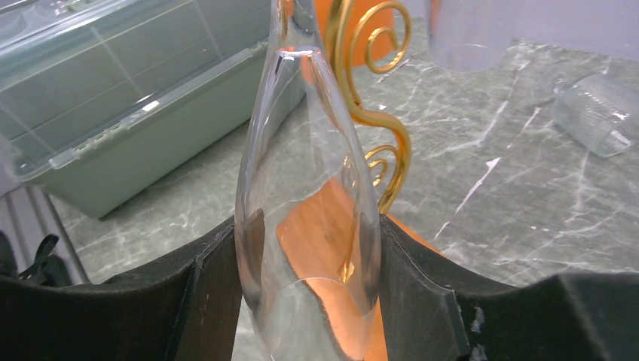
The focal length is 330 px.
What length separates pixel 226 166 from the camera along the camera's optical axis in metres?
0.465

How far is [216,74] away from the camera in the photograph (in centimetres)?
42.1

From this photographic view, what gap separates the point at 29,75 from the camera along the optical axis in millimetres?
316

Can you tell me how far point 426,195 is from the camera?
1.229 feet

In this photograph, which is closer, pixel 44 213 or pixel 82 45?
pixel 82 45

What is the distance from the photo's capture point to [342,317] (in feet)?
0.404

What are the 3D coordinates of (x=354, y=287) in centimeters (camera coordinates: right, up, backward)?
(1.1, -4.0, -12.0)

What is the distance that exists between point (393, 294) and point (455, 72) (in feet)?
1.632

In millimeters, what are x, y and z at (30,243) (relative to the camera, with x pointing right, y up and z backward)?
(-397, -87, -436)

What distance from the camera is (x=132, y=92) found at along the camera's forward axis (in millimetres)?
377

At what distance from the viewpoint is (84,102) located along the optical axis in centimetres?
35.2

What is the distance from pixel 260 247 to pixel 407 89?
17.79 inches

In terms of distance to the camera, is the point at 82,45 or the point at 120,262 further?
the point at 120,262

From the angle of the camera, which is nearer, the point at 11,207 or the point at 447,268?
the point at 447,268

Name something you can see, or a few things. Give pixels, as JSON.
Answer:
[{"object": "clear wine glass", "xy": [301, 173]}, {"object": "clear tumbler", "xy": [599, 113]}]

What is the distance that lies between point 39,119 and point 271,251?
0.364m

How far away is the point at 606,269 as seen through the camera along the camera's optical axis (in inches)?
11.39

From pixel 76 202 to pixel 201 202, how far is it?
148 millimetres
